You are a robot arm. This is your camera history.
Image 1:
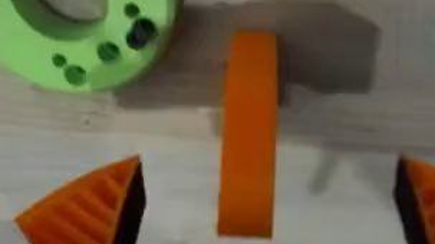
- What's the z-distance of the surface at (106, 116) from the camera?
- About 265 mm
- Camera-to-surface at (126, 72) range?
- About 227 mm
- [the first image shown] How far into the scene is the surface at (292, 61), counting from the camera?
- About 239 mm
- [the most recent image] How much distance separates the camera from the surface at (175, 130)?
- About 266 mm
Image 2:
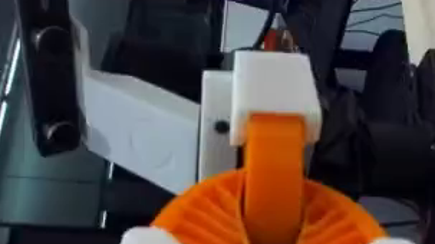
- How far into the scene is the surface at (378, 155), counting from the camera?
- About 387 mm
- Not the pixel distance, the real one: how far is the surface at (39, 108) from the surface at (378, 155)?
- About 238 mm
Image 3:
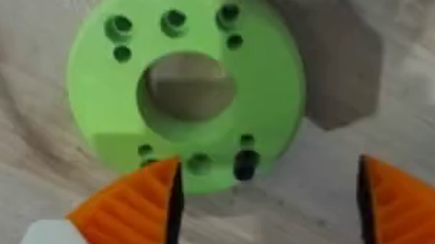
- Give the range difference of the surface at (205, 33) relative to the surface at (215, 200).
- About -58 mm
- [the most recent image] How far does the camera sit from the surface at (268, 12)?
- About 183 mm
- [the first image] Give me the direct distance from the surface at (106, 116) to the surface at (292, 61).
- About 95 mm
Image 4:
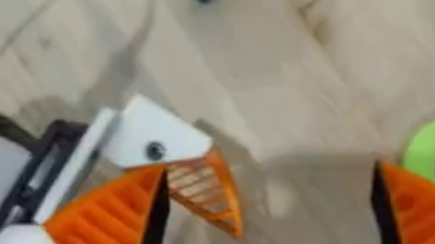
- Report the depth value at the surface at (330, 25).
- About 463 mm
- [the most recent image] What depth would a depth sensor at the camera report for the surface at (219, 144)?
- About 470 mm
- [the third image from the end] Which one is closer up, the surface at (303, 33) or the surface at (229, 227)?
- The surface at (229, 227)
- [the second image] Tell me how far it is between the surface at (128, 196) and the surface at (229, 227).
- About 3239 mm
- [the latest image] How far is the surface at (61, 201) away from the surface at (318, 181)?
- About 242 mm
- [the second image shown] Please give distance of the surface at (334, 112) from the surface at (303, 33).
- About 840 mm
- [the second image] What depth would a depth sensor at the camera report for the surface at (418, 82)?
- About 466 mm
